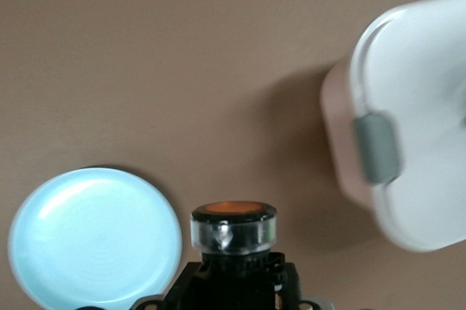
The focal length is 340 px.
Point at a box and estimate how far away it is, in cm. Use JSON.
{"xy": [447, 101], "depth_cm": 31.6}
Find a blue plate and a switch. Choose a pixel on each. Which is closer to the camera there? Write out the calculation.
Blue plate: pixel (84, 240), depth ≈ 39.7 cm
Switch: pixel (233, 220), depth ≈ 13.1 cm
Comparison: 13.1 < 39.7
Closer: switch
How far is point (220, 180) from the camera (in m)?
0.432
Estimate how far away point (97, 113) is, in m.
0.394
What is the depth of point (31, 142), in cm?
38.2
